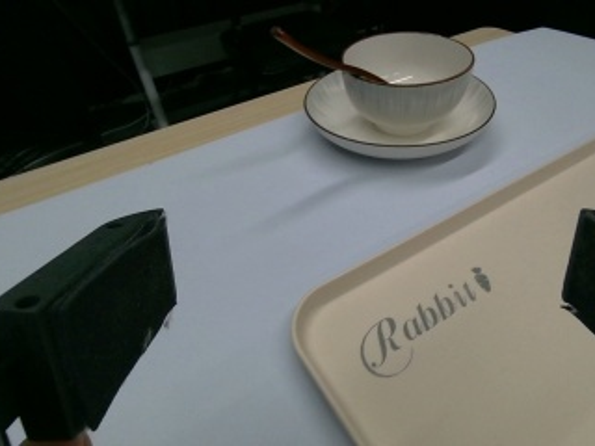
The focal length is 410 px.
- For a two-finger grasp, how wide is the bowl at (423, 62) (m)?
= 0.104
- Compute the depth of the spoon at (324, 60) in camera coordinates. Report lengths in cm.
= 30.3
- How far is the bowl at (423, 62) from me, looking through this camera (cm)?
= 39.1
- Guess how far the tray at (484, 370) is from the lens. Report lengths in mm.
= 216
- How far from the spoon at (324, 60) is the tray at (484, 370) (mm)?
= 237
